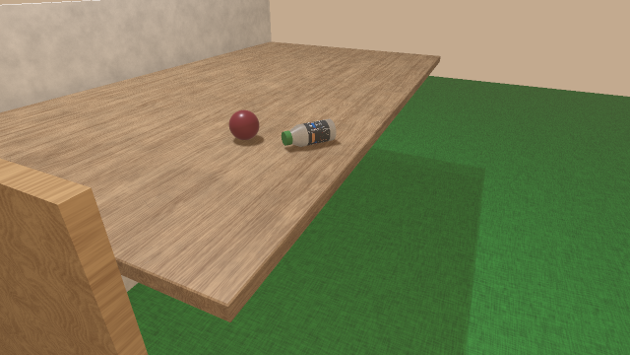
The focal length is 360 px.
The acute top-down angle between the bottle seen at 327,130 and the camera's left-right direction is 28 deg.
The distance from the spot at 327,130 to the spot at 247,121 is 172 mm.
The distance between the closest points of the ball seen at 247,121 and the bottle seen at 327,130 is 61 mm.
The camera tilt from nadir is 61 deg.
